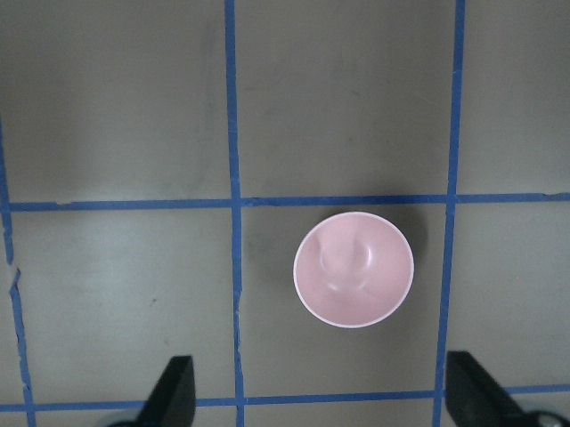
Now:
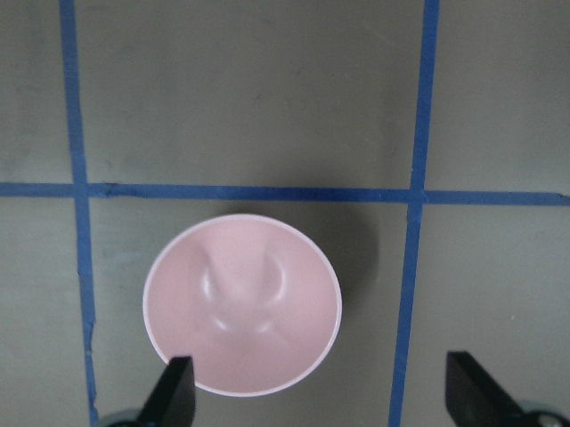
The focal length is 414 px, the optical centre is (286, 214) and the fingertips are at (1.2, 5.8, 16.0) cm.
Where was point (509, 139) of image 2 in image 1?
[510, 159]
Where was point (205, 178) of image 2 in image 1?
[315, 192]
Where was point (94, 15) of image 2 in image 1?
[248, 93]
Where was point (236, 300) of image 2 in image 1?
[336, 271]
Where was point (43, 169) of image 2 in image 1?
[212, 190]
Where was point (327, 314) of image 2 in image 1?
[402, 275]
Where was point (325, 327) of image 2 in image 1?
[401, 284]
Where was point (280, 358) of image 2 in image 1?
[371, 306]
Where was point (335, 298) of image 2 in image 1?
[409, 264]
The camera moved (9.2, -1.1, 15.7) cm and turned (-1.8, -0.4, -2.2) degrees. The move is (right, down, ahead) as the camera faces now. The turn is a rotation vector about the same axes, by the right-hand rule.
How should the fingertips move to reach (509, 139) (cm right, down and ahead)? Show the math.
In image 1: (510, 159)
Lens distortion: small, but the shift is too small to rely on once the turn is undone
Estimated depth ≈ 28.5 cm
Right of the camera ≈ 15.5 cm
Down from the camera ≈ -5.2 cm
From the fingertips = (right, down, depth) - fingertips = (15.5, -5.2, 28.5) - (1.2, 5.8, 16.0) = (14.3, -11.0, 12.5) cm
Between the fingers? no
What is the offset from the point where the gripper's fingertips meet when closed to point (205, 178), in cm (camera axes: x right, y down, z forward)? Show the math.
In image 1: (315, 192)
Lens distortion: small
Corrected for the turn = (315, 192) rotated by (1.8, 0.4, 2.2) degrees = (319, 180)
Disparity in x = 319 - 205 = 114 px
Pixels from centre = 319 - 286 = 33 px
Depth = (focal length × move right - pixels from centre × move ahead) / disparity = (414 × 9.2 - 33 × 15.7) / 114 = (3808.8 - 518.1) / 114 = 3290.7 / 114 = 28.9 cm
Right of the camera = (x - centre x) × depth / focal length = (205 - 286) × 28.9 / 414 = -5.7 cm
Down from the camera = (y - centre y) × depth / focal length = (178 - 214) × 28.9 / 414 = -2.5 cm
From the fingertips = (right, down, depth) - fingertips = (-5.7, -2.5, 28.9) - (1.2, 5.8, 16.0) = (-6.9, -8.3, 12.9) cm
Between the fingers? no
